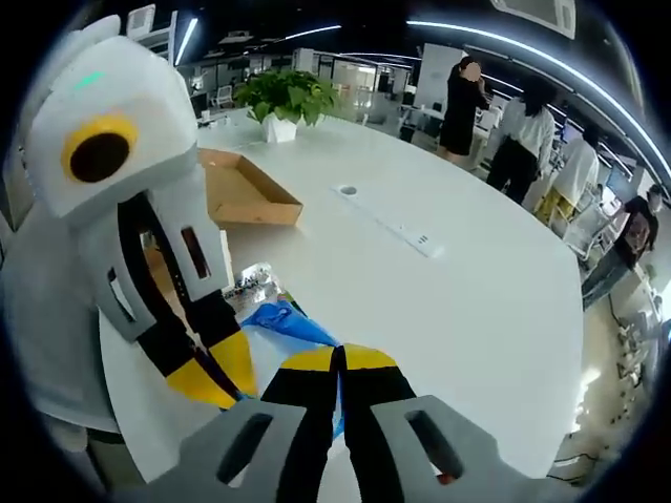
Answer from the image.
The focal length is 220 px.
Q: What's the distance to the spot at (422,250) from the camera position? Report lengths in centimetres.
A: 38.4 cm
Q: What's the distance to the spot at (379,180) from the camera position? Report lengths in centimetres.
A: 57.3 cm
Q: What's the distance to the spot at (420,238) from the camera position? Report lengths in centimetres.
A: 40.6 cm
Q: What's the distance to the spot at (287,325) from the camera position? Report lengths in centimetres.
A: 14.5 cm
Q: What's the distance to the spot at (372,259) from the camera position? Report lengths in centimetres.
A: 35.7 cm
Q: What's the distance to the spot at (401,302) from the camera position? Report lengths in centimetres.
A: 30.0 cm
